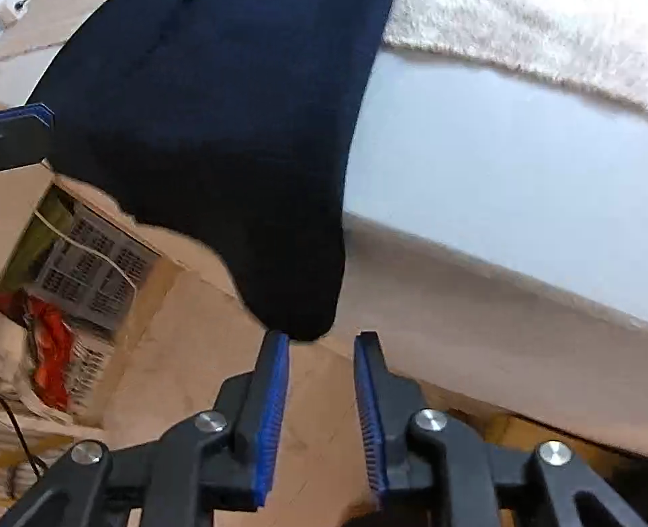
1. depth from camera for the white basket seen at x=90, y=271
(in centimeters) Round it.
100 cm from the camera.
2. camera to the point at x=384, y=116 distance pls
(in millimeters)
It's roughly 139 mm from the lens.
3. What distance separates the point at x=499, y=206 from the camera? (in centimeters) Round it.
The point at x=499, y=206 sits about 11 cm away.
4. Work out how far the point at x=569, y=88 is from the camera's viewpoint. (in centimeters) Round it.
Close to 12 cm.
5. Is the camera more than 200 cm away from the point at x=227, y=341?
no
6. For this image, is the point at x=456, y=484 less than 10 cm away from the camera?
yes
